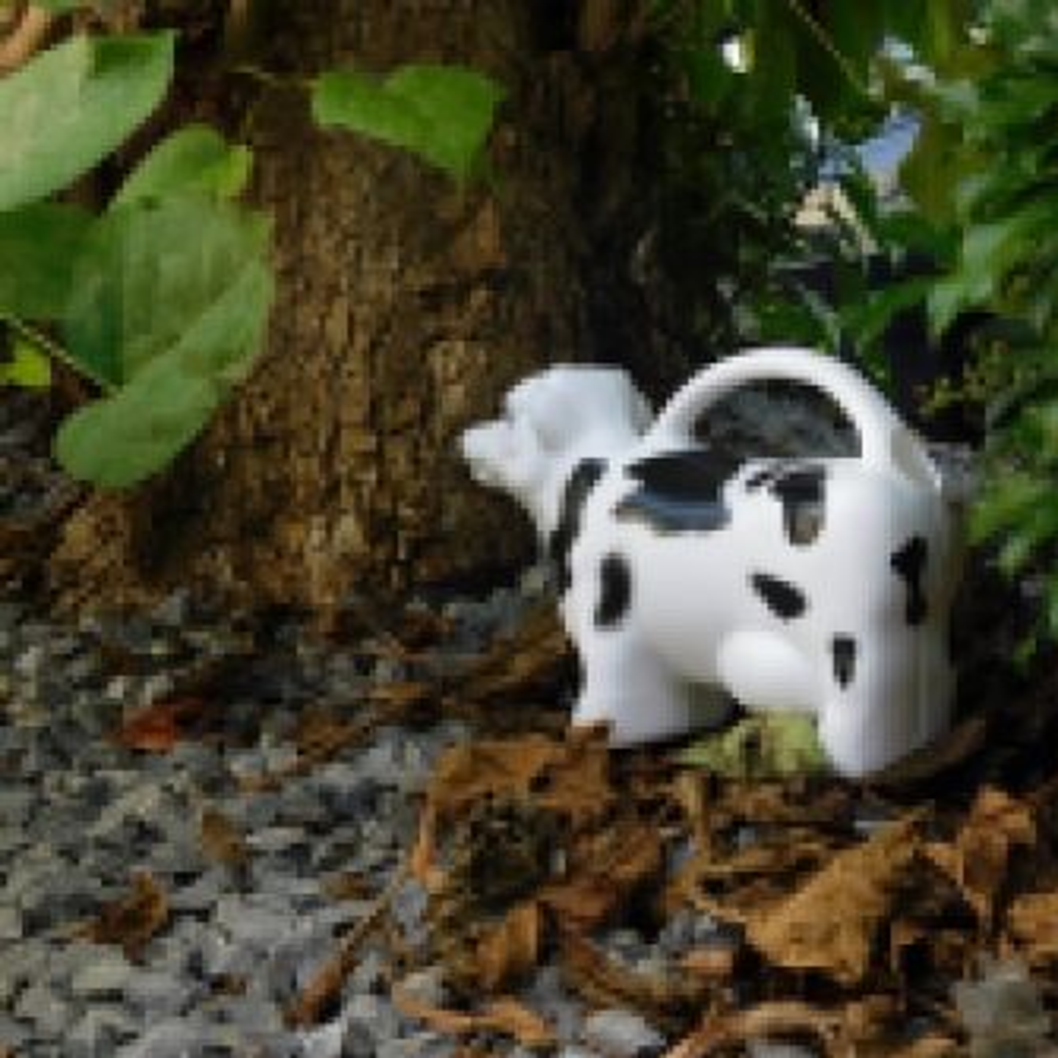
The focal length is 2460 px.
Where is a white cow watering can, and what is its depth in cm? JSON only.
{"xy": [740, 557], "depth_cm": 121.4}
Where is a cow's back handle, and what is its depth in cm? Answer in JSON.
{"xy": [816, 374], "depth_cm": 123.8}
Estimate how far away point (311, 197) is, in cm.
144.8
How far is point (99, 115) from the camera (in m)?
0.849
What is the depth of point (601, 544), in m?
1.276
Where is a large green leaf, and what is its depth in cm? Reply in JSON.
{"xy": [162, 330], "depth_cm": 86.3}
